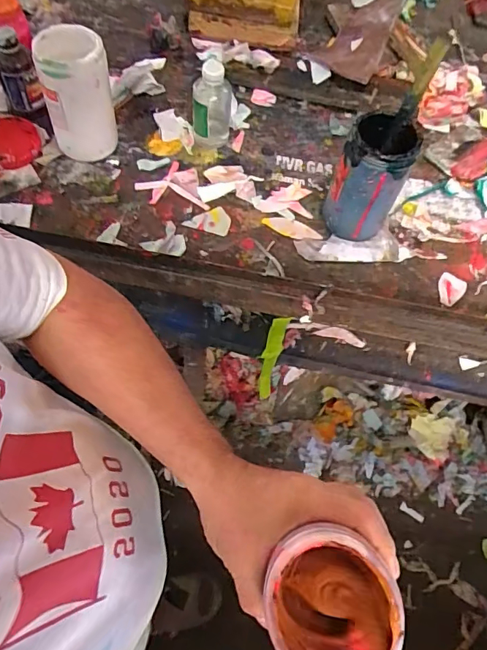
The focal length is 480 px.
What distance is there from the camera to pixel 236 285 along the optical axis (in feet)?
2.26

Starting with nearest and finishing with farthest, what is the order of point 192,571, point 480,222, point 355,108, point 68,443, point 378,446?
point 68,443 < point 480,222 < point 355,108 < point 192,571 < point 378,446

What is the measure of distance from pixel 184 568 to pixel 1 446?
4.048 ft

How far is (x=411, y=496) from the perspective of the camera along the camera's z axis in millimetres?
1515

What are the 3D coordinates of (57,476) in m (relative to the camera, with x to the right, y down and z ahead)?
(-0.146, 0.119, 0.374)

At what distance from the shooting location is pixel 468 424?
5.191ft

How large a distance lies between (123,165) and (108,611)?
2.098 feet

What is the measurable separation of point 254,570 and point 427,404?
4.385ft

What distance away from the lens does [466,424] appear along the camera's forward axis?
1581 millimetres

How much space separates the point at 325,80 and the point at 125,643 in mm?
916

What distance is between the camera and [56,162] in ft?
2.47

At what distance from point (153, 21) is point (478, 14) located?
28.58 inches

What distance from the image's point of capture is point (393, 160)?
60.3cm

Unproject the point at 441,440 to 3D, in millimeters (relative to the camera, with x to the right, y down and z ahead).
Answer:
(651, 379, 1569)

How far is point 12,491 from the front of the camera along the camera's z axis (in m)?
0.33

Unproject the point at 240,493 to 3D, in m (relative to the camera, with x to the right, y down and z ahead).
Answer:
(-0.002, 0.135, 0.381)

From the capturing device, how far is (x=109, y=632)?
372 mm

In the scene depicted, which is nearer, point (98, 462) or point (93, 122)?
point (98, 462)

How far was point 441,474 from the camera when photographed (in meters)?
1.54

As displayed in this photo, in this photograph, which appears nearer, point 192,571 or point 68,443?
point 68,443

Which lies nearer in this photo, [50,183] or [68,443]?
[68,443]

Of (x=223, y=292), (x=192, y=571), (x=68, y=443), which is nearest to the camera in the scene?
(x=68, y=443)

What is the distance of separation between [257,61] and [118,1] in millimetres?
329
